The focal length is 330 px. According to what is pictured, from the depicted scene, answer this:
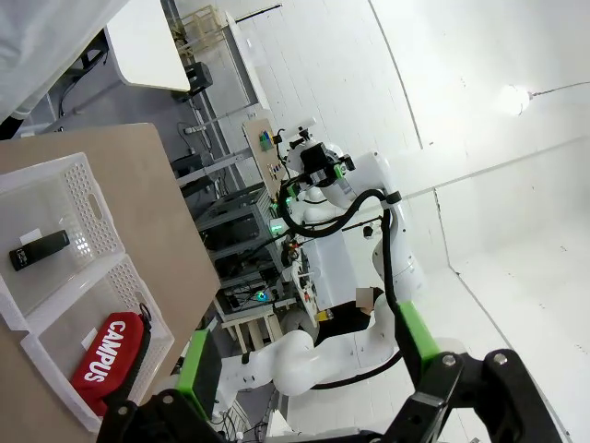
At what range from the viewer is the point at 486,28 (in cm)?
323.2

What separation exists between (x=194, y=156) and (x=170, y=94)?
1.172 m

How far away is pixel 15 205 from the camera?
413 millimetres

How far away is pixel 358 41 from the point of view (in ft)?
11.909

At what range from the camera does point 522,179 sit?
383.8 centimetres

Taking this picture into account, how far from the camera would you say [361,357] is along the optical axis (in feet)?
2.834

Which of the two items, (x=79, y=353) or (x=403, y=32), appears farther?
(x=403, y=32)

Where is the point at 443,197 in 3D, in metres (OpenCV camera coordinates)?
(1.970, -0.396, 4.153)

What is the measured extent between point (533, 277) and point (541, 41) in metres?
3.134

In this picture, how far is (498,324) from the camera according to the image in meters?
3.052

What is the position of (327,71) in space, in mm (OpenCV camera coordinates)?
(396, -1918, 3833)

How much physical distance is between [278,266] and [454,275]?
2.878 metres

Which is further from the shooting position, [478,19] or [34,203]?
[478,19]

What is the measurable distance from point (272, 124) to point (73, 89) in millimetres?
2806

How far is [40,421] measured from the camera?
32.5cm

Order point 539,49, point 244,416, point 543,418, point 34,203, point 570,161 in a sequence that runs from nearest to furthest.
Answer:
point 543,418
point 34,203
point 244,416
point 539,49
point 570,161

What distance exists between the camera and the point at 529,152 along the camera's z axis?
12.111 ft

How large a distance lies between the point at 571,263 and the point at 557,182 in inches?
51.18

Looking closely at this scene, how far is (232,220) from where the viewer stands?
2683 millimetres

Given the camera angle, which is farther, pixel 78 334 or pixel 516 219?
pixel 516 219

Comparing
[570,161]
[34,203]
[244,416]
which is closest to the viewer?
[34,203]

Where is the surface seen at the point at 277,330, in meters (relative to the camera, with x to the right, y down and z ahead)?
(-0.170, 0.942, 2.940)

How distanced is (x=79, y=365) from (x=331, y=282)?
7.538 ft
